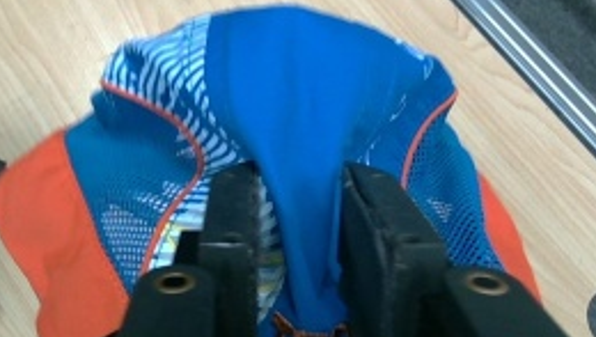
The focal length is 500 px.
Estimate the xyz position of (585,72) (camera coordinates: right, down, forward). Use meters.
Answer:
(0.673, -0.226, 1.227)

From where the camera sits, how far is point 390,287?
0.076 m

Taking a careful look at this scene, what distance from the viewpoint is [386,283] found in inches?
3.01

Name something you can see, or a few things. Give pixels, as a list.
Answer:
- cap [310,115]

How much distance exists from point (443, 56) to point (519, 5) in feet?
3.161

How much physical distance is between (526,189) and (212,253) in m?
0.397

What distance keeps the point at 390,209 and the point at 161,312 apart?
0.140 feet

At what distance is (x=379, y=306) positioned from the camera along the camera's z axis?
79 millimetres

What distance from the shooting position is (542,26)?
1.257 meters

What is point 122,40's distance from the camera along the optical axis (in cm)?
41.3

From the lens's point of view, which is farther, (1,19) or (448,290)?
(1,19)

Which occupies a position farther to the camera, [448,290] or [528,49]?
[528,49]

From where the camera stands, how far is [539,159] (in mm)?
431

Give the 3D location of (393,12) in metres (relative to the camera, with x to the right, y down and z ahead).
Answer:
(0.085, -0.142, 0.462)

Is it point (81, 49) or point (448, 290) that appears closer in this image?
point (448, 290)

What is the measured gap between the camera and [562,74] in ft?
3.922

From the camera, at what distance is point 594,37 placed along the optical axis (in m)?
1.264

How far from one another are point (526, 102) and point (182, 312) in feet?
1.467
